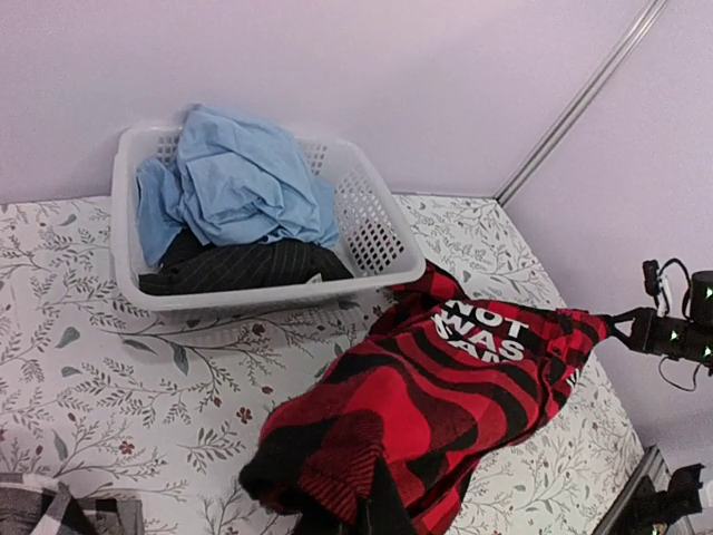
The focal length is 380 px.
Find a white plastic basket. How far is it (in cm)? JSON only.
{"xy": [377, 247], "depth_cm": 51.1}
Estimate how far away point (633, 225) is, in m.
0.65
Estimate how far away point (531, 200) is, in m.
0.87
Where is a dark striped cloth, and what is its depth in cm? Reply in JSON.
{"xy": [194, 268], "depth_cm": 34.2}
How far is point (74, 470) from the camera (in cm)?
24.9
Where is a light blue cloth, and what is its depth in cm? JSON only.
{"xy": [241, 184], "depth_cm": 39.7}
